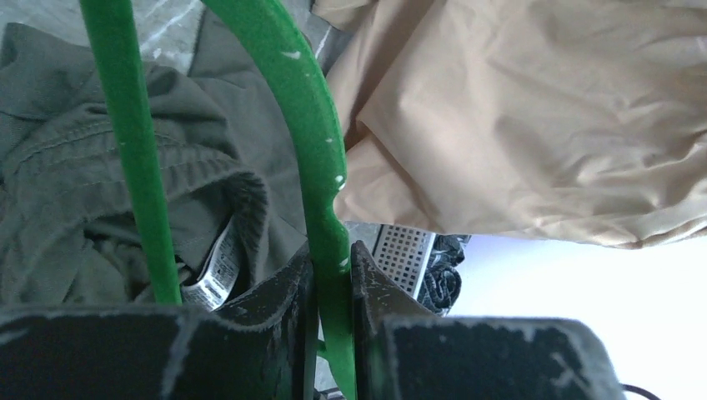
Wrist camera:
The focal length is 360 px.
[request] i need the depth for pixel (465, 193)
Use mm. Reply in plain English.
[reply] Pixel (465, 193) is at a depth of 327 mm.
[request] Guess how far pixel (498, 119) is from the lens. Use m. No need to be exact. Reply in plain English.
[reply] In this image, the depth of pixel (498, 119) is roughly 0.33 m.
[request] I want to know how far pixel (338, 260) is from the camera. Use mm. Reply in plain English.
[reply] In camera coordinates, pixel (338, 260) has a depth of 110 mm.
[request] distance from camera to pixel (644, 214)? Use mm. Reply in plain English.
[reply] The camera is separated from pixel (644, 214) by 281 mm.
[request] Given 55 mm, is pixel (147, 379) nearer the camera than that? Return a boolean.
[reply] true
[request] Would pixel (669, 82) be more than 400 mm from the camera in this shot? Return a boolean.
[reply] false
